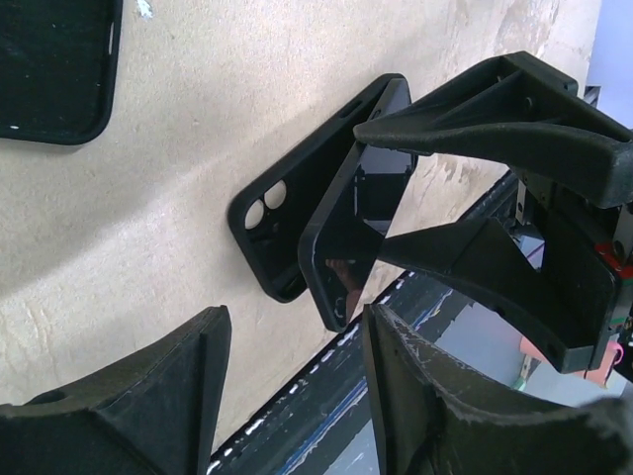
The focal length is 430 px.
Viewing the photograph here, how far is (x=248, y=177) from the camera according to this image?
213mm

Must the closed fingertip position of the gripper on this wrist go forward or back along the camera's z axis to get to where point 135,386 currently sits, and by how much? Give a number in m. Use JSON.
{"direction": "back", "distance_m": 0.071}

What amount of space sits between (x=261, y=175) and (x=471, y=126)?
0.103m

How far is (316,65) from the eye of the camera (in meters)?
0.225

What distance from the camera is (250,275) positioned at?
235 millimetres

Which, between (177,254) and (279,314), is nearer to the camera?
(177,254)

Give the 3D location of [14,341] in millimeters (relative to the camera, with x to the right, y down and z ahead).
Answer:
(-112, 38, 156)

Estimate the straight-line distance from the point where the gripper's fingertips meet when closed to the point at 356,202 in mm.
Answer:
78

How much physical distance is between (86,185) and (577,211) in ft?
0.665

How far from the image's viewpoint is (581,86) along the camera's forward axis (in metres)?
0.599

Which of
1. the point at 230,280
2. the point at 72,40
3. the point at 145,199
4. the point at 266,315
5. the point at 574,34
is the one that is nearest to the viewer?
the point at 72,40

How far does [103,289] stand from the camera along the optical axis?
0.175 metres

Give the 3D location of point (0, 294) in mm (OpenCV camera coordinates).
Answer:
(-111, 20, 148)

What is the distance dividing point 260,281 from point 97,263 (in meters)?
0.090

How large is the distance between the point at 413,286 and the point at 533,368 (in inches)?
24.98

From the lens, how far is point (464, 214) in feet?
1.397

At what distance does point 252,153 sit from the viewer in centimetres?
21.1

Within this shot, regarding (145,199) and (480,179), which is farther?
(480,179)

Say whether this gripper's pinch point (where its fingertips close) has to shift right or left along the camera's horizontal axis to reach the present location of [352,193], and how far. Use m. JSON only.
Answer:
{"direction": "right", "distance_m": 0.024}

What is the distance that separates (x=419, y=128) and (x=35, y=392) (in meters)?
0.194

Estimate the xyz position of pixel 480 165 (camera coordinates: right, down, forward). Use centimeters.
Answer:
(16.1, -7.1, 41.8)

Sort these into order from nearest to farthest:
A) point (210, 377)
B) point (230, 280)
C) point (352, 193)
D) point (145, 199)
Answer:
point (210, 377), point (145, 199), point (352, 193), point (230, 280)

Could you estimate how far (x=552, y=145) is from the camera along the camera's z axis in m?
0.147

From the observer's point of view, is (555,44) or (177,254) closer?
(177,254)

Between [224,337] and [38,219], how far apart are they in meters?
0.080

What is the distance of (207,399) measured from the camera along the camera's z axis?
115mm

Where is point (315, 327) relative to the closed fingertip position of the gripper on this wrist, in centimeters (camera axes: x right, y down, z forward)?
(0.6, 3.5, 14.4)
